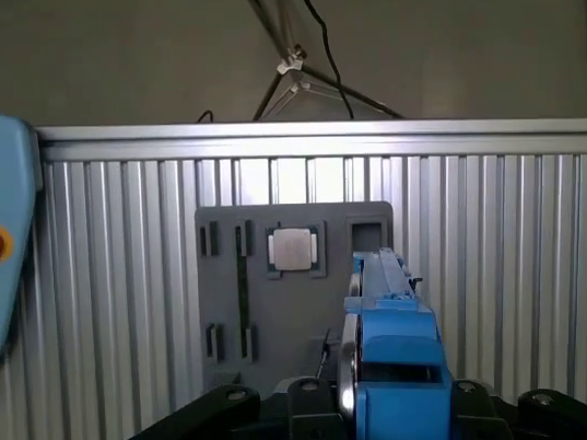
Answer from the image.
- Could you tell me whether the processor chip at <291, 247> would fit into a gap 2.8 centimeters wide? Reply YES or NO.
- NO
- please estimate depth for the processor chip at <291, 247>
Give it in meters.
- Approximately 0.44 meters.
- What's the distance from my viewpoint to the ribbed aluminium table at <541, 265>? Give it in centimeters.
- Estimated at 46 centimeters.
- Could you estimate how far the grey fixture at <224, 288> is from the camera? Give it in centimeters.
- Looks like 45 centimeters.
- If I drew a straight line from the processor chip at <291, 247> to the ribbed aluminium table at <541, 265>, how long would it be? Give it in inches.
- ~10 inches
